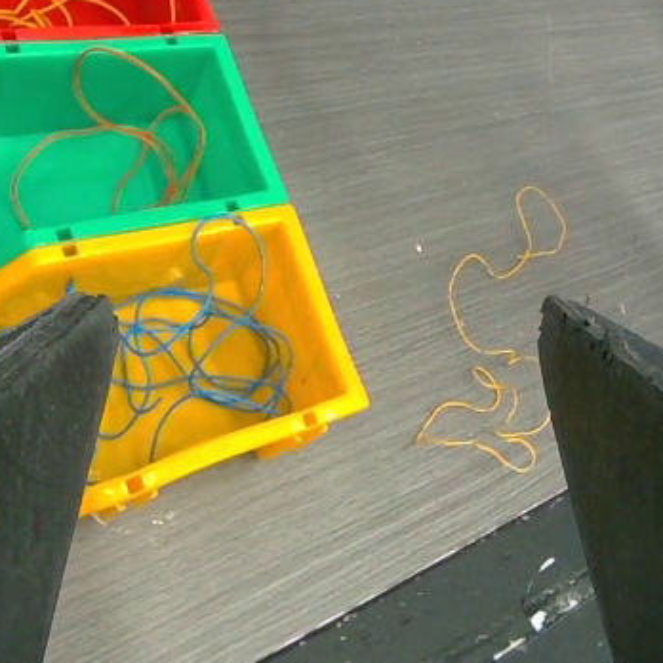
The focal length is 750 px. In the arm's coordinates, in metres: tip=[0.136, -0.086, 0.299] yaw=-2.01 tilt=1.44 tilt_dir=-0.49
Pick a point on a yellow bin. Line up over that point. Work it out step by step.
Yellow bin: at (119, 267)
Spot straight below the gripper: (107, 535)
Gap right in the picture ≈ -0.021 m
Gap up in the picture ≈ 0.116 m
Picture right, in the arm's axes = (cos(yaw), sin(yaw)) = (cos(-2.01), sin(-2.01)) = (-0.425, -0.905)
Picture up, in the arm's axes = (-sin(yaw), cos(yaw)) = (0.905, -0.425)
Move = gap right × picture right + gap up × picture up = -0.021 × (-0.425, -0.905) + 0.116 × (0.905, -0.425) = (0.114, -0.030) m
Goal = tip + move = (0.136, -0.086) + (0.114, -0.030) = (0.250, -0.116) m
Length of the move = √(0.114² + (-0.030)²) = 0.118 m
Lined up before moving (within 0.02 m)? 0.118 ≥ 0.02, so no
